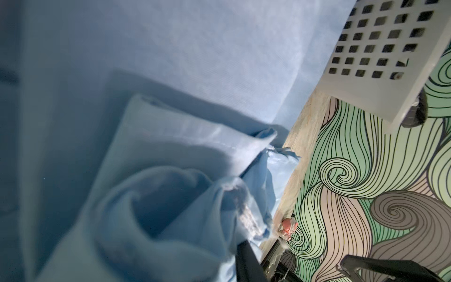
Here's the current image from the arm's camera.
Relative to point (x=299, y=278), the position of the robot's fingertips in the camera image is higher.
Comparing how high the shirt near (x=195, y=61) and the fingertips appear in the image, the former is higher.
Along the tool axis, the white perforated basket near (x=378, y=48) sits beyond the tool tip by 10cm.
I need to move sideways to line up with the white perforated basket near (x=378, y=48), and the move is 14cm to the right.
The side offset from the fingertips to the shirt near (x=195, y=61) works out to 1cm to the left.
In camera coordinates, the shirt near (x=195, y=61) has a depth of 6cm.
